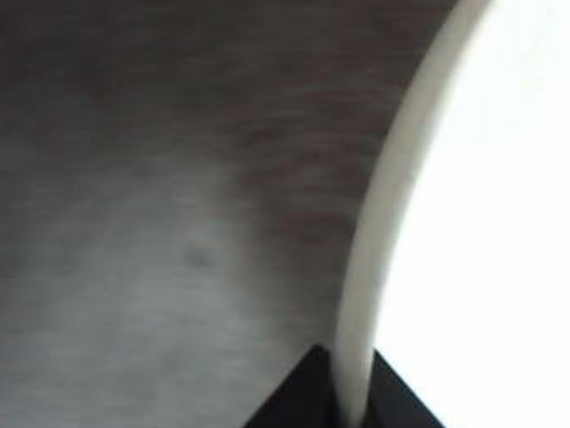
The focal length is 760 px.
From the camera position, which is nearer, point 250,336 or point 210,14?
point 210,14

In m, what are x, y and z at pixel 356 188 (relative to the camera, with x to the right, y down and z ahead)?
(0.018, -0.006, 0.186)

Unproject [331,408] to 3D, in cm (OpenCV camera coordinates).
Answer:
(0.6, 2.6, 10.4)

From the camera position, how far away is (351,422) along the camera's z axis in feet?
0.331

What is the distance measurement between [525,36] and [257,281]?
83 mm

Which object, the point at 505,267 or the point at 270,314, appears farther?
the point at 270,314

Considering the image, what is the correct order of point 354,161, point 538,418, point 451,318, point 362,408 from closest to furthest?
point 362,408 < point 451,318 < point 538,418 < point 354,161

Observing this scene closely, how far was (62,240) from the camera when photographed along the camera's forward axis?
0.157 metres

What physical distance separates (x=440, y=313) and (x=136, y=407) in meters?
0.073

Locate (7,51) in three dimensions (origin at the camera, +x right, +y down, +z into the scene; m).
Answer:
(-0.051, -0.030, 0.144)

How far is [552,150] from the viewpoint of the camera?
14.8 centimetres

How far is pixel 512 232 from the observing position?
14.8cm

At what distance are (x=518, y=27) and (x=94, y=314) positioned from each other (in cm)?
10.3

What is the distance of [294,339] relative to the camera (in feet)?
0.619

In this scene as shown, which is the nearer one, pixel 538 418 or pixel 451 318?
pixel 451 318

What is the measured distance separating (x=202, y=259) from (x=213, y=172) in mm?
20

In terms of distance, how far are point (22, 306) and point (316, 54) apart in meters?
0.082

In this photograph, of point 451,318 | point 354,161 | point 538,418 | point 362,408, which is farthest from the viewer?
point 354,161

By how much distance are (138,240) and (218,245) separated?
18mm

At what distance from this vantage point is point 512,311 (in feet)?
0.501

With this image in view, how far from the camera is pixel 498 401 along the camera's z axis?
0.156 m

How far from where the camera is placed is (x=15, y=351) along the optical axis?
0.521 ft

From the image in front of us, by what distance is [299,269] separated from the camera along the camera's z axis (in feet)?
0.605
